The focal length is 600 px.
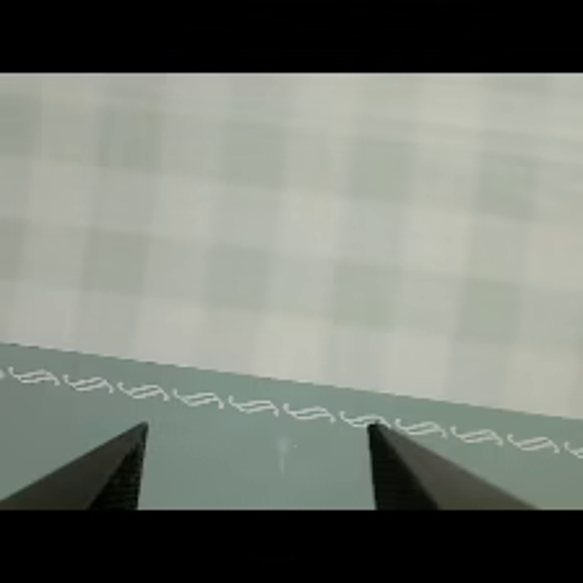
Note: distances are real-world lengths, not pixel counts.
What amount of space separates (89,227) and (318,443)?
0.197m

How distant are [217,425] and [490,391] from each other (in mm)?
170

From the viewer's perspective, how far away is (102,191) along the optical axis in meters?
0.377

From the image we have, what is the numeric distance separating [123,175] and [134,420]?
15.4 cm

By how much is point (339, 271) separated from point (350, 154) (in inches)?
2.88

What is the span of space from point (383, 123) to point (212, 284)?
5.76 inches

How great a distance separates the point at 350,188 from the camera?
0.372m

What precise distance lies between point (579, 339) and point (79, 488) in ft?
1.085

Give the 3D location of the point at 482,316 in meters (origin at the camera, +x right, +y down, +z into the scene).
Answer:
(0.142, -0.005, 0.369)

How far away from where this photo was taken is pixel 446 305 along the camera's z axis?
0.369 m

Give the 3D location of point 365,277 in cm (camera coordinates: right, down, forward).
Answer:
(7.0, -2.9, 37.1)

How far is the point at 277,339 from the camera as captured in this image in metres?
0.372

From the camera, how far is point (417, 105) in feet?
1.212

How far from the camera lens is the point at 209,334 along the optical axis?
373 millimetres

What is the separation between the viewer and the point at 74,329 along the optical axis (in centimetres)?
37.5

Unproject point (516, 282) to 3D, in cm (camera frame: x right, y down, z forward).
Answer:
(16.2, -2.6, 36.8)

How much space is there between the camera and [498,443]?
0.367 m

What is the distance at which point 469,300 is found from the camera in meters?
0.369
